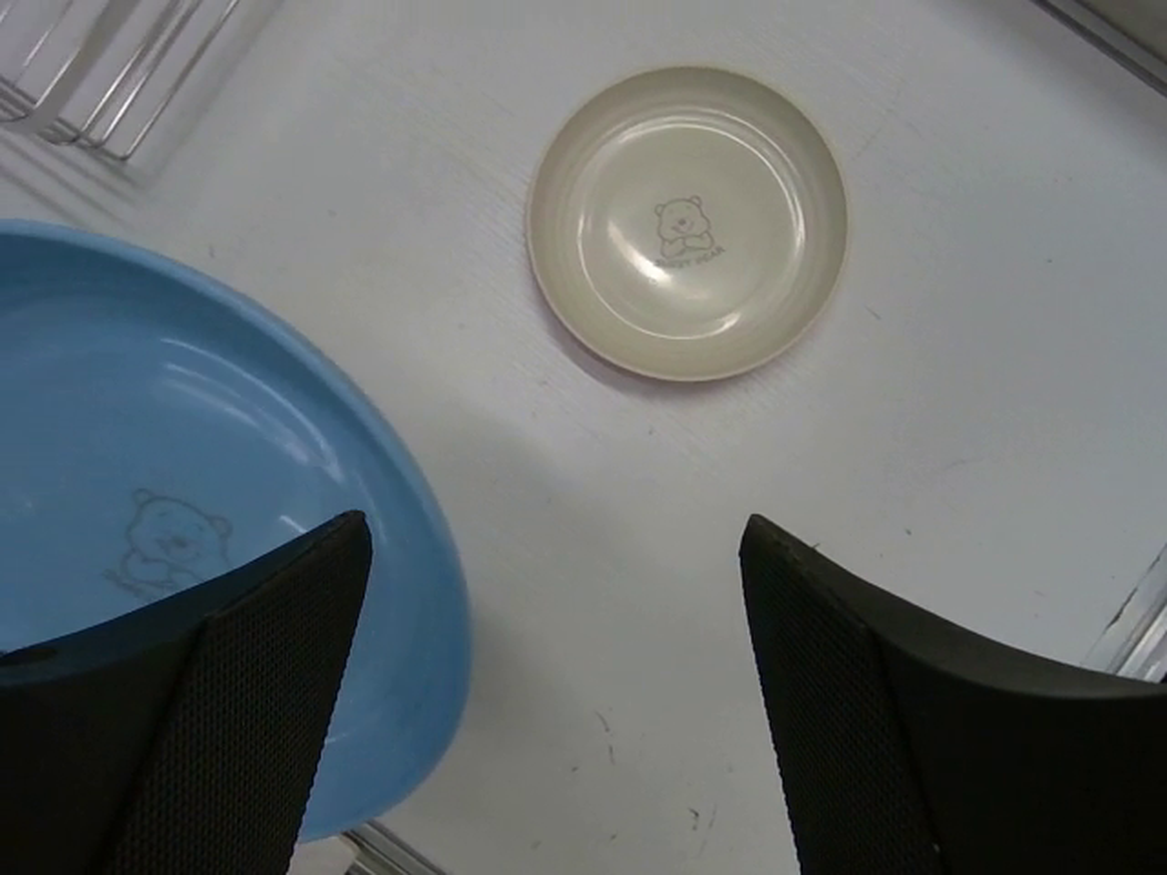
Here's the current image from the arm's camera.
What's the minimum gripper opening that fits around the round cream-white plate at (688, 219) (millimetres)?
198mm
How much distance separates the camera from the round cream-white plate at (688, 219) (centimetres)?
47.0cm
